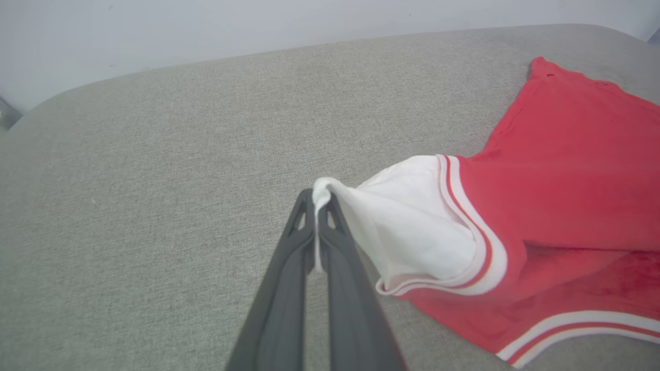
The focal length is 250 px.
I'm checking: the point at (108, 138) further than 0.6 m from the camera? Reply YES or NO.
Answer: NO
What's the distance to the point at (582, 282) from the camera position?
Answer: The camera is 0.17 m from the point at (582, 282).
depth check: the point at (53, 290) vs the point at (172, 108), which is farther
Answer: The point at (172, 108) is more distant.
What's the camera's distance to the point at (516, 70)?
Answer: Somewhere near 0.33 m.
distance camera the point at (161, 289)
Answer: I'd say 0.17 m.
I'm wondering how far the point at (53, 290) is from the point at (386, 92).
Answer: Roughly 0.35 m in a straight line.
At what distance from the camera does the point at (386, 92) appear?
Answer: Maybe 0.30 m.
